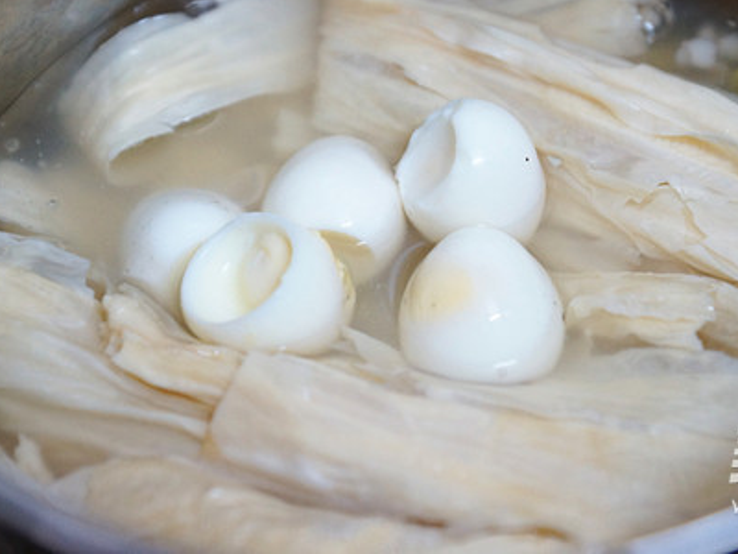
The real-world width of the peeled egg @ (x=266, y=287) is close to 0.027 m.
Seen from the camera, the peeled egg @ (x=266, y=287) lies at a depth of 0.250 m.
